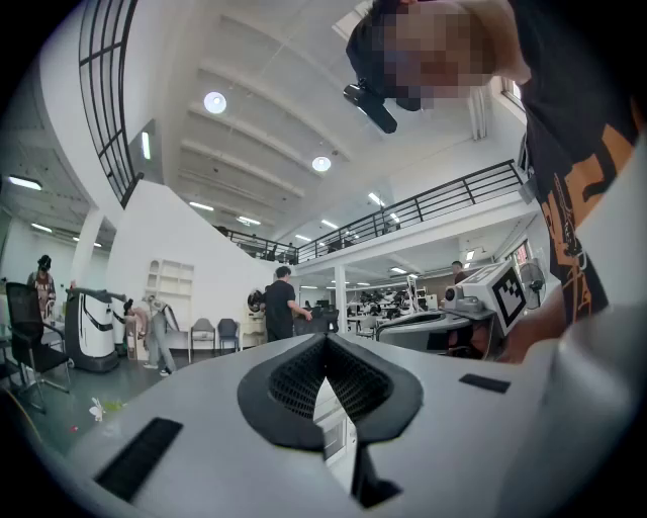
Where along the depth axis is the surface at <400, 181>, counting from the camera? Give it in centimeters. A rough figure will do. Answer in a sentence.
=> The surface at <400, 181> sits 414 centimeters from the camera.
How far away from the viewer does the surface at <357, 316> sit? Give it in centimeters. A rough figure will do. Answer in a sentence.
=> The estimated depth of the surface at <357, 316> from the camera is 428 centimeters.
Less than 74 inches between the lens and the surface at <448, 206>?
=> no
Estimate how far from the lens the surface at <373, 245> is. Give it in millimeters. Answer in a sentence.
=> From the viewpoint of this photo, the surface at <373, 245> is 3851 millimeters away.
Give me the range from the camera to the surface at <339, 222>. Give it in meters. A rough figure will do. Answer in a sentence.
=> The surface at <339, 222> sits 6.48 meters from the camera.
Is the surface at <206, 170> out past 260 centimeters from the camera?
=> yes
